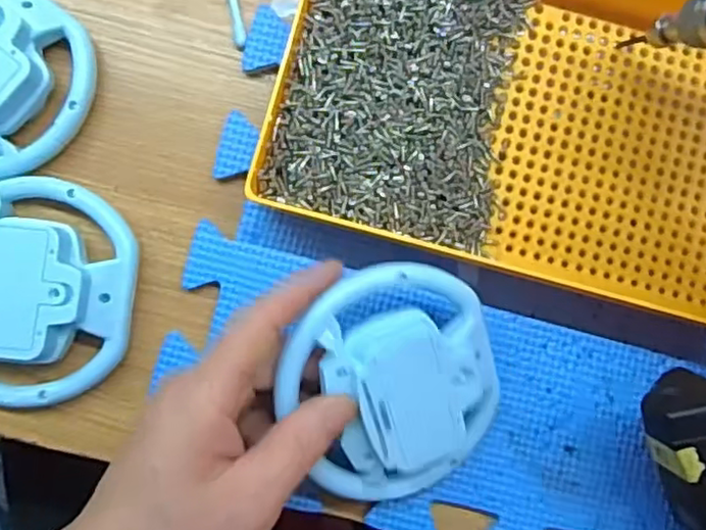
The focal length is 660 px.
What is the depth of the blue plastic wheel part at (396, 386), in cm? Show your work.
Endpoints: (386, 263), (386, 503)
Physical size ≈ 10.3 cm
Apparent size = 503 - 263 = 240 px
Distance from the camera = focal length · physical size / apparent size = 660 · 10.3 / 240 = 28.3 cm
